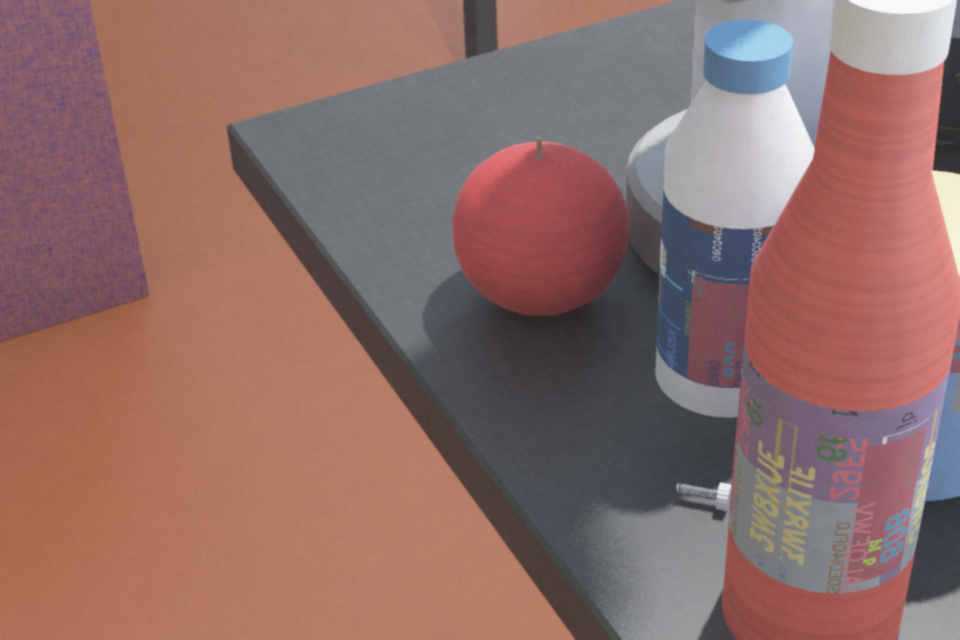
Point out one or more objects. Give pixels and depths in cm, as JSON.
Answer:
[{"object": "bottle", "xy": [723, 209], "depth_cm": 56.2}]

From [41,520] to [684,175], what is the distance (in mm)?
1322

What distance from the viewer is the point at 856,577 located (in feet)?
1.61

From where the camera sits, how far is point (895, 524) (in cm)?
48.1

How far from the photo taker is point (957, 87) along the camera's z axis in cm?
74.4

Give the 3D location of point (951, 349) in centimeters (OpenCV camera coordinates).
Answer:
(13.5, 0.8, 45.4)

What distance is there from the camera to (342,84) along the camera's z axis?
2.47 m

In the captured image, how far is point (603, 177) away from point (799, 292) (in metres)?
0.22

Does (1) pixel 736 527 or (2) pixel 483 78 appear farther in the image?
(2) pixel 483 78

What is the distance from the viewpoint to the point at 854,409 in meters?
0.45

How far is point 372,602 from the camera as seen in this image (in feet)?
5.33

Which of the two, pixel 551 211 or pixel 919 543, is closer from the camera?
pixel 919 543

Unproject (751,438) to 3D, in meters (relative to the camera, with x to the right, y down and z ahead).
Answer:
(0.082, 0.036, 0.479)

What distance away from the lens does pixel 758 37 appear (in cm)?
55.0

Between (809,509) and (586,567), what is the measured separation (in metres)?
0.11

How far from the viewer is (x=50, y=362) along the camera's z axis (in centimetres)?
195.3

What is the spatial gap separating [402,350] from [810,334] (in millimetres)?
254

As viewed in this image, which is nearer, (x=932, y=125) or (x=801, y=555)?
(x=932, y=125)
